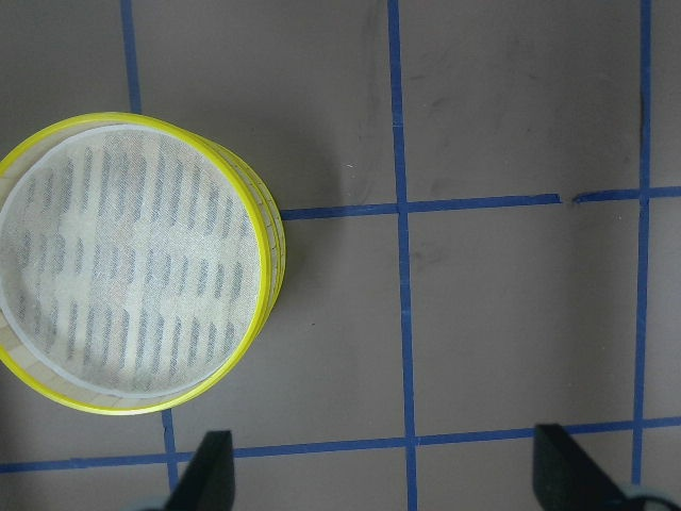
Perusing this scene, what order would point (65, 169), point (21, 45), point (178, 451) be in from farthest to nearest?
point (178, 451)
point (21, 45)
point (65, 169)

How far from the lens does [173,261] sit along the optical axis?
15.20 inches

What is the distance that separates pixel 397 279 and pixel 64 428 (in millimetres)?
366

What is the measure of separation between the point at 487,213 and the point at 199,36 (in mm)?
315

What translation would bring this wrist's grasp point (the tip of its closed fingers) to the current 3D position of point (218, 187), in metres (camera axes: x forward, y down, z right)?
(0.218, -0.109, -0.109)

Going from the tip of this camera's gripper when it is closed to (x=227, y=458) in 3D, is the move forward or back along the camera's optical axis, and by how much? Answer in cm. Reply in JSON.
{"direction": "back", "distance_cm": 2.3}

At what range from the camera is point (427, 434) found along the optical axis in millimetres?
503

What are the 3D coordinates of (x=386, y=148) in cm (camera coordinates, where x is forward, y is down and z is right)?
(46.4, -9.8, 3.8)

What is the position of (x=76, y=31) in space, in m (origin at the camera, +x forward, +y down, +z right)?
(0.443, -0.200, -0.245)

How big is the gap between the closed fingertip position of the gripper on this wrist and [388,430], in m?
0.364

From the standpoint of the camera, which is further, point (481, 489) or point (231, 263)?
point (481, 489)

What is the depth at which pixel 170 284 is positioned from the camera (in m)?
0.388

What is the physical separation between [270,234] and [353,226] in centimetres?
11.6

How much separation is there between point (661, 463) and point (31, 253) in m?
0.633

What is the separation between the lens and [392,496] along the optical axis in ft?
1.676

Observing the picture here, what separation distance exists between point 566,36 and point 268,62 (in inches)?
10.91

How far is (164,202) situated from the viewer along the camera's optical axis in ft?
1.249

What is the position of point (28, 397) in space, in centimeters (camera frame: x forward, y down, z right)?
(48.7, 14.5, -31.7)

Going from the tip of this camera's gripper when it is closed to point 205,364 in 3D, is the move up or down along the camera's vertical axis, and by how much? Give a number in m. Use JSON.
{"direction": "down", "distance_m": 0.029}

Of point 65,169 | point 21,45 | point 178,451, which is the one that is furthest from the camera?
point 178,451

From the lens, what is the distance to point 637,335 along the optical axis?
49.6 centimetres

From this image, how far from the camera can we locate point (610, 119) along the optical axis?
46.7cm

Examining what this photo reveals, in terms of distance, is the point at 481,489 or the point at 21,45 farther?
the point at 481,489

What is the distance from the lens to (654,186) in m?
0.476

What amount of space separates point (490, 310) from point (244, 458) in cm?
29.0

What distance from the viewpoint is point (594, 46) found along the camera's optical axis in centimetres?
45.7
